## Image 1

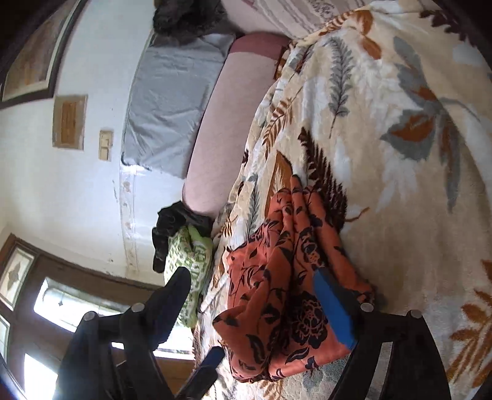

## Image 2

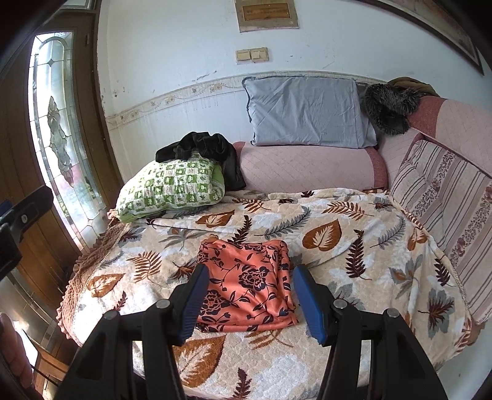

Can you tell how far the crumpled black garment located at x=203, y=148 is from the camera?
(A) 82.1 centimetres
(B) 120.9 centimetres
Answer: A
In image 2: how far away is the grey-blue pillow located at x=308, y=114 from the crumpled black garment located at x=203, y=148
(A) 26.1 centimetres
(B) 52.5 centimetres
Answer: B
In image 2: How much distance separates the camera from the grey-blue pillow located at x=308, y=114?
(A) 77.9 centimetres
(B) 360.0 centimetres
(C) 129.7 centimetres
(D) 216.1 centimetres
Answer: A
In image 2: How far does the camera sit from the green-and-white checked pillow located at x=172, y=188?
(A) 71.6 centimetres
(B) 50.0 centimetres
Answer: A
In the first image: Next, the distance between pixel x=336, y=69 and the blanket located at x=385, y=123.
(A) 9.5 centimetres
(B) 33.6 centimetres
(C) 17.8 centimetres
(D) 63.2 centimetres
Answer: C
